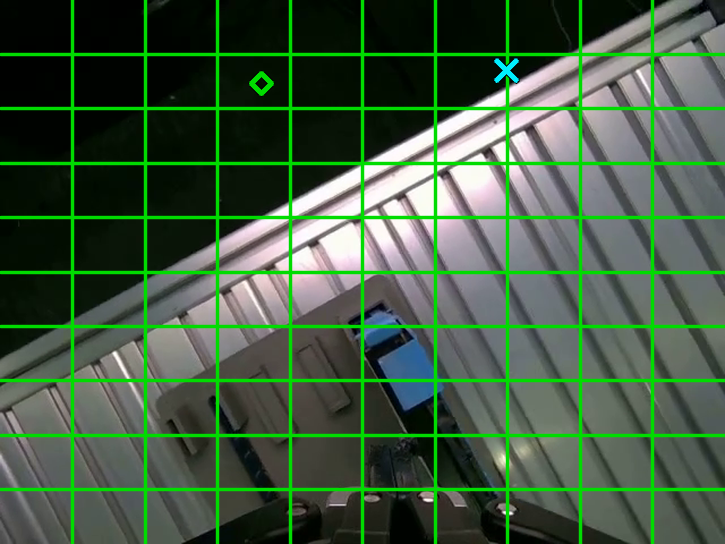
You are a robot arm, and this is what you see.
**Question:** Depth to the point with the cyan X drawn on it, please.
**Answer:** 119.6 centimetres.

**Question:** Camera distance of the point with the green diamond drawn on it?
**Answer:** 118.8 centimetres.

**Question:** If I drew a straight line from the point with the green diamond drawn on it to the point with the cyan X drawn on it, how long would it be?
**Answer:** 66.0 centimetres.

